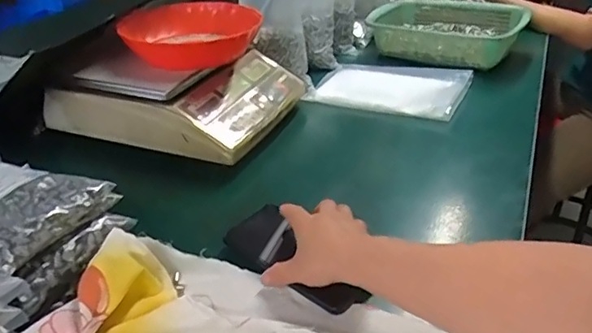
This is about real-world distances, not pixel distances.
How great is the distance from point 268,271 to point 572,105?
1.197 meters

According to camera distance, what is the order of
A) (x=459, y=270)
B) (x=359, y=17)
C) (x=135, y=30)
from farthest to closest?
(x=359, y=17)
(x=135, y=30)
(x=459, y=270)

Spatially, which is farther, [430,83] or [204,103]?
[430,83]

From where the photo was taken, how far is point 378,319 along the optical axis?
0.485m

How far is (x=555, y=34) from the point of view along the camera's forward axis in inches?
47.05

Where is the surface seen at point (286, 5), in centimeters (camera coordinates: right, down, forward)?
(-1.7, -29.6, 97.6)

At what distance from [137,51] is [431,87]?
0.482 meters

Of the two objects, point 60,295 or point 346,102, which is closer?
point 60,295

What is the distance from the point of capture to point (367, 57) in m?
1.122

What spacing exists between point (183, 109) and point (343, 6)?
0.538m

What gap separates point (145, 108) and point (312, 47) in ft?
1.352

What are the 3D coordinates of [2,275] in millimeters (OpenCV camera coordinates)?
(-236, 88, 427)

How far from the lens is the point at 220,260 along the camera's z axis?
56.1 centimetres

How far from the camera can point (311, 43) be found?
1.014m

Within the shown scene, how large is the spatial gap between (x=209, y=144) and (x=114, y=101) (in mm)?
152

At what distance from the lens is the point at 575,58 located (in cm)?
130.2

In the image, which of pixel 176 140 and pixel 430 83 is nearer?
pixel 176 140

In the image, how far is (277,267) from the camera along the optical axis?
20.04 inches

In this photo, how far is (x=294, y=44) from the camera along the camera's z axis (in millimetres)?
947

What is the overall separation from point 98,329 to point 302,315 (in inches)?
7.18

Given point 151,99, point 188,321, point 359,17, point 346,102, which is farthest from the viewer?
point 359,17

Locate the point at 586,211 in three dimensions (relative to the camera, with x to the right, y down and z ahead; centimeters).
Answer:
(93.9, 14.6, 172.0)

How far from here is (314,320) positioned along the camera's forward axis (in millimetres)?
496
